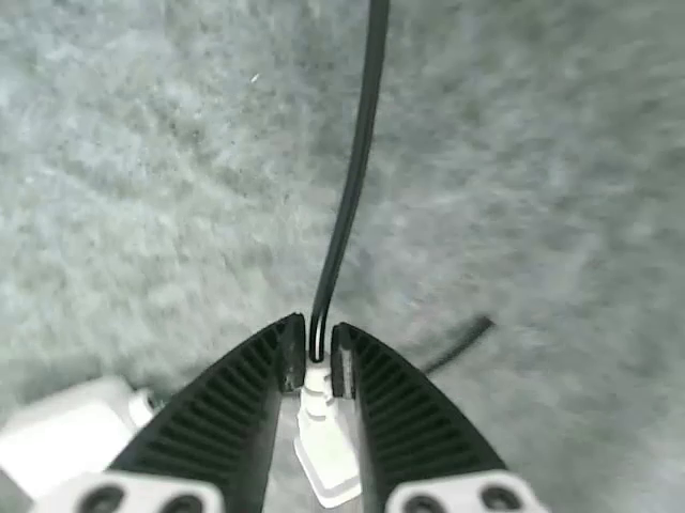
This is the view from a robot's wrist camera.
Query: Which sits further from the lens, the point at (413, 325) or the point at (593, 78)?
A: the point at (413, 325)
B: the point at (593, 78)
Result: A
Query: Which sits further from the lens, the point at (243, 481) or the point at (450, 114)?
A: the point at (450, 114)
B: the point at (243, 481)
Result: A
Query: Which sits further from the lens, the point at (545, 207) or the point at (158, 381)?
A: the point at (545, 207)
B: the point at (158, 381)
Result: B
